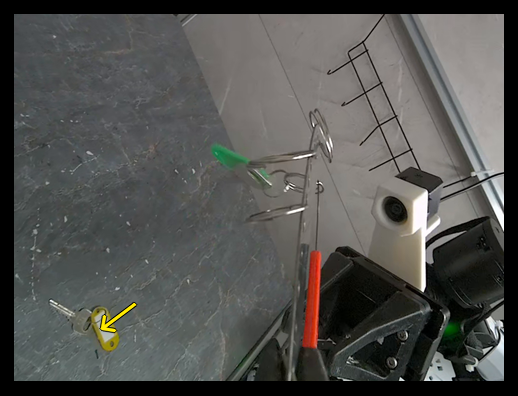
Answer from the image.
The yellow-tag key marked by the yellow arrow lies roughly 38.1 centimetres from the fingertips.
